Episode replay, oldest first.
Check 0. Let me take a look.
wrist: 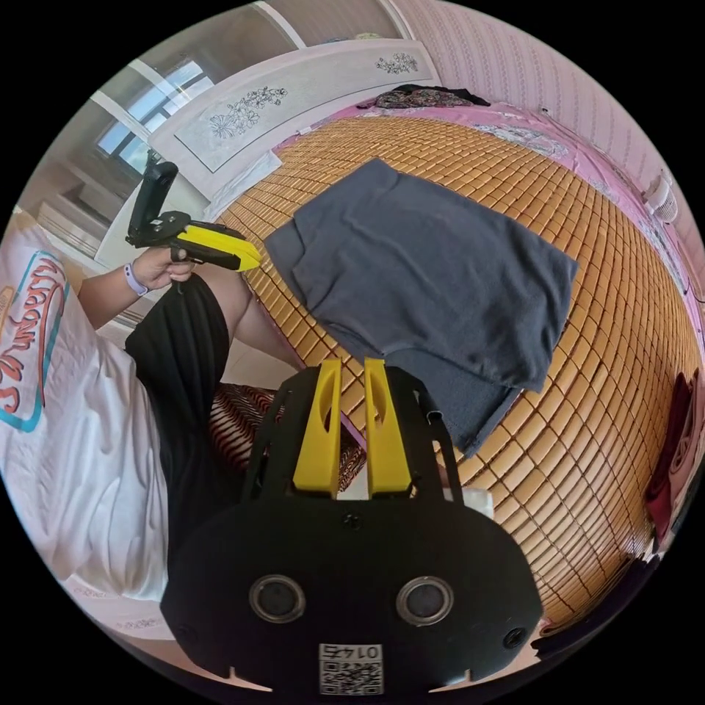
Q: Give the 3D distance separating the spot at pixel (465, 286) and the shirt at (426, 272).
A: 2.1 inches.
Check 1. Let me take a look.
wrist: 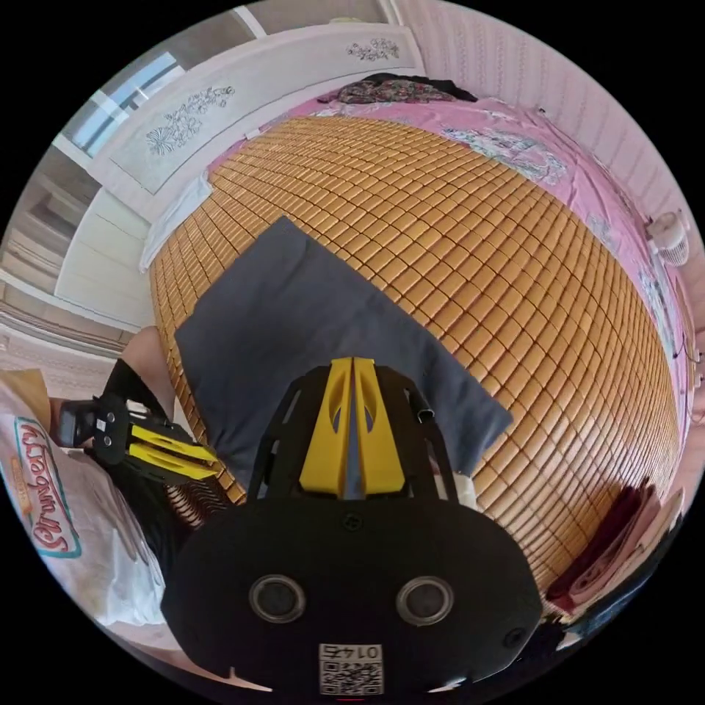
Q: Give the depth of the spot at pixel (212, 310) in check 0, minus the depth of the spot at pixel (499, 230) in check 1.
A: 4.6 inches.
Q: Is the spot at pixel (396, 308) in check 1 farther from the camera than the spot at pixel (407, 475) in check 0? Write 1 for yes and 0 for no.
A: 1
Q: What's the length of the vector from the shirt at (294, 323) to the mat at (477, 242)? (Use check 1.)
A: 11.4 inches.
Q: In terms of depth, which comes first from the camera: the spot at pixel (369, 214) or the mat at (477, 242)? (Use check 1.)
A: The mat at (477, 242).
